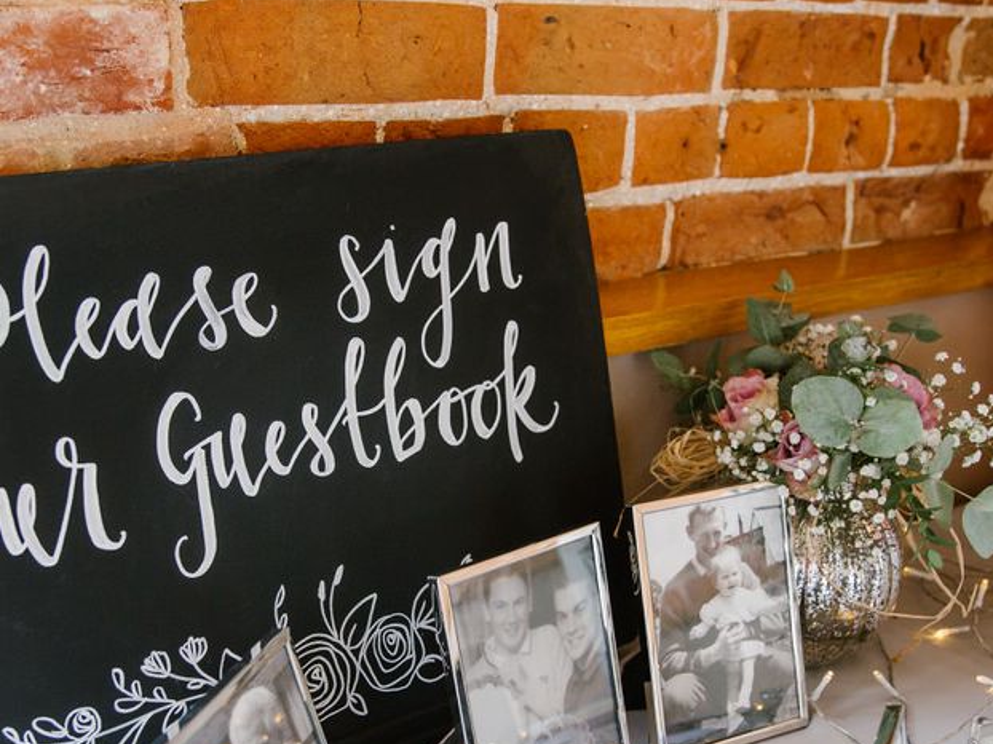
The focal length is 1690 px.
**Question:** What's the distance between the photo of man holding baby at (719, 618) and the flower arrangement at (843, 423), in cm?
**Answer:** about 14.9 cm

**Question:** What's the span of the photo of man holding baby at (719, 618) along its longest direction, in cm?
**Answer:** about 16.2 cm

